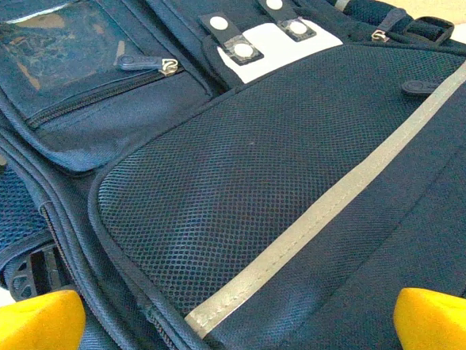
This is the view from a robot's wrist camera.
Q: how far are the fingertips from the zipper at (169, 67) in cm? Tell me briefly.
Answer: The zipper at (169, 67) sits 17.9 cm from the gripper's fingertips.
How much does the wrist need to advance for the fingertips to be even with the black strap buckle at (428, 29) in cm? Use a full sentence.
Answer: The fingertips would draw level with the black strap buckle at (428, 29) after a forward move of 21.6 cm.
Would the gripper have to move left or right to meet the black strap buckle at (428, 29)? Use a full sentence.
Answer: With respect to the fingers, the black strap buckle at (428, 29) is located on the right.
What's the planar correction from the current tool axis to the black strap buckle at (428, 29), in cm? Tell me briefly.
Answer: Move 15.5 cm right and 7.6 cm up.
